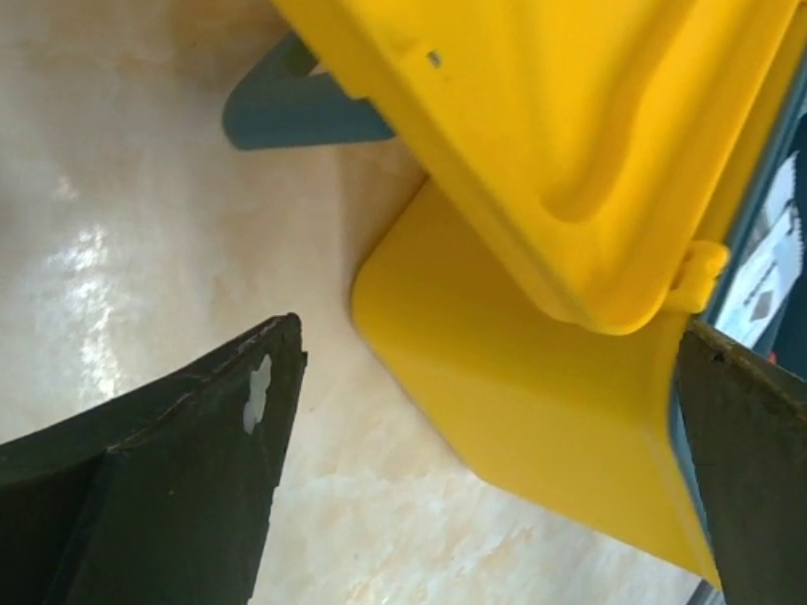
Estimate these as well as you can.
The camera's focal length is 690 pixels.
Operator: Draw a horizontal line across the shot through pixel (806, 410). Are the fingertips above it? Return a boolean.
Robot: True
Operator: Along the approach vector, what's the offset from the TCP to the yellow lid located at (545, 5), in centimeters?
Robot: 8.4 centimeters
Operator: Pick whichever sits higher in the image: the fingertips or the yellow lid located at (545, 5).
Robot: The yellow lid located at (545, 5)
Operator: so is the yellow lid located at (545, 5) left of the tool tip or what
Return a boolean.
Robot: False
